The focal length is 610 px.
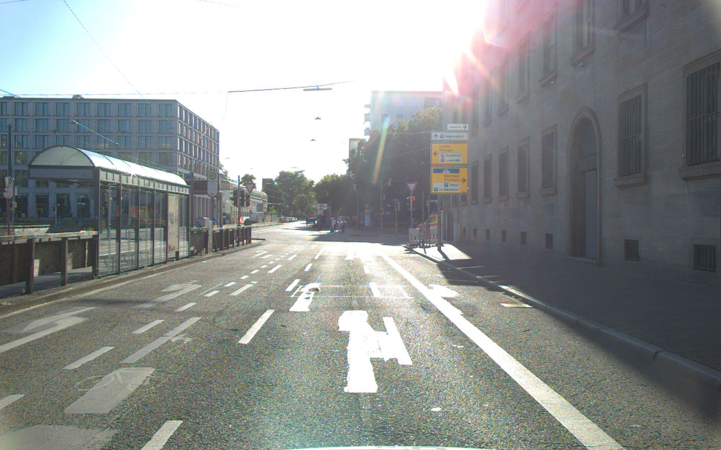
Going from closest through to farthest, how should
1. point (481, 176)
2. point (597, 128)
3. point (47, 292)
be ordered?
point (47, 292)
point (597, 128)
point (481, 176)

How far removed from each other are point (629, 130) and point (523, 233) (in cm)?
1077

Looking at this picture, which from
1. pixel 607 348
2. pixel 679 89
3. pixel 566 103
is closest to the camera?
pixel 607 348

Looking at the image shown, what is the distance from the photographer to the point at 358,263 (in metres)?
21.8

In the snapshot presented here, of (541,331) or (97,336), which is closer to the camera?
(97,336)

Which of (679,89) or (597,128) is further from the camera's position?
(597,128)

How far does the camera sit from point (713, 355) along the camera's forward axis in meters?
6.66

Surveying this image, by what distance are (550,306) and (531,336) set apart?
2958 millimetres

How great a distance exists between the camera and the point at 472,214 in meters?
37.2

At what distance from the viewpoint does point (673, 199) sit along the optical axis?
14.2 metres

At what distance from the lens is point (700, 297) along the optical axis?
1084 centimetres

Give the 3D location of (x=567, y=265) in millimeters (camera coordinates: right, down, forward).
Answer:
(6248, 1151, 18242)

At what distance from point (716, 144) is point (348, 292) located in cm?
814

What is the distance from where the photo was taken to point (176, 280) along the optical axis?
15.0 m

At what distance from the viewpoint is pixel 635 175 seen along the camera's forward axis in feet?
52.1

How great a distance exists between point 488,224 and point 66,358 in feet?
92.1

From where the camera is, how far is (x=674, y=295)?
36.4ft

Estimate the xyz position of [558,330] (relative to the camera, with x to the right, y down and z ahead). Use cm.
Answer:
(289, 146, 885)

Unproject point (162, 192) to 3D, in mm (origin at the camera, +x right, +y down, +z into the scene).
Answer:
(-6272, -992, 19289)

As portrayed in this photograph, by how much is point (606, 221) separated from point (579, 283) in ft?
15.8

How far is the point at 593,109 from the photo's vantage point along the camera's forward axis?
18.8 meters

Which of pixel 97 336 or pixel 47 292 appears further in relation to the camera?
pixel 47 292

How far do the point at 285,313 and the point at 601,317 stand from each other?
4983 millimetres
